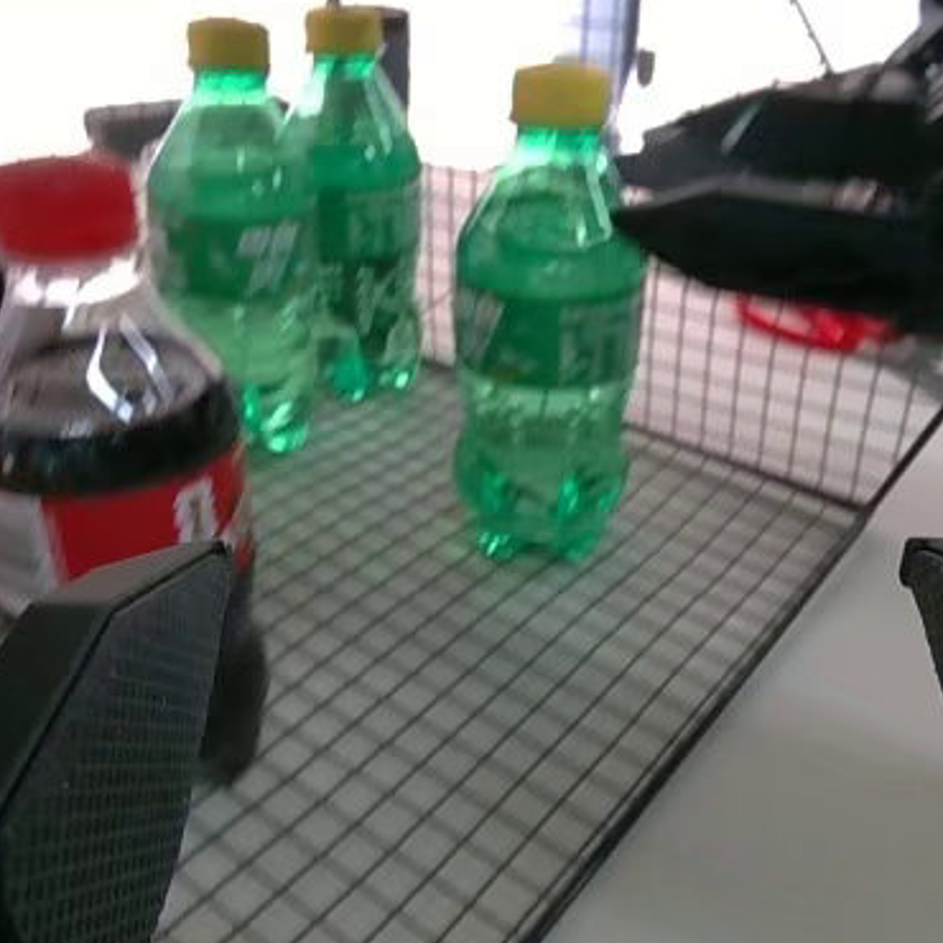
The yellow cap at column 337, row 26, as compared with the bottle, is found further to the left in the image.
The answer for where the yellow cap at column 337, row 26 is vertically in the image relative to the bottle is up.
